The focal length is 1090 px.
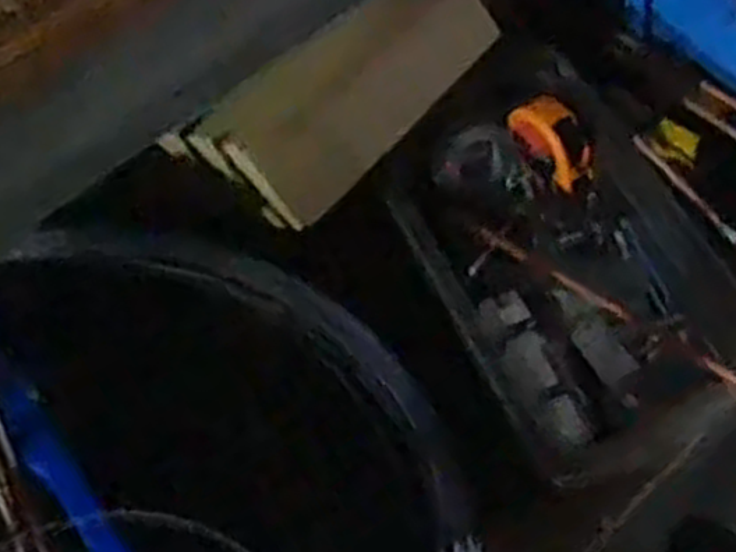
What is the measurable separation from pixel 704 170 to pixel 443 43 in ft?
0.827

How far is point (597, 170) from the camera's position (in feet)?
2.666

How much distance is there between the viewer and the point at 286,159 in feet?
2.369

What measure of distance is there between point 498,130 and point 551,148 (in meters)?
0.065

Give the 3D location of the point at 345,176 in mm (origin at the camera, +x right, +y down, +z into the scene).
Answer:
(-13, -66, 739)

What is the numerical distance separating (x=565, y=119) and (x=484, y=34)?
0.298 ft

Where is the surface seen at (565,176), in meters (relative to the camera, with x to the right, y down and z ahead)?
(0.149, -0.076, 0.816)

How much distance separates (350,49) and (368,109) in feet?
0.135

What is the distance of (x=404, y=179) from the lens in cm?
78.3

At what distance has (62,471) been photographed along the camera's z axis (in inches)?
24.74

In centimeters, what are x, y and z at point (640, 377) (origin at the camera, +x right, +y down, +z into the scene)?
(18.5, 6.9, 72.3)

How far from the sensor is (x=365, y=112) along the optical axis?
73.4 cm

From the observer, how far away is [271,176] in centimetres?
72.3

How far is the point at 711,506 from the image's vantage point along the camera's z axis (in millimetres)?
936

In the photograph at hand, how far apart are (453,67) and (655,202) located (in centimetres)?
17.3

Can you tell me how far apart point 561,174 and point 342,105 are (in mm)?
190

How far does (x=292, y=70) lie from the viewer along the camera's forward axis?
707mm

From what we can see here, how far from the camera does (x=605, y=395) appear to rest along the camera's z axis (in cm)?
72.7
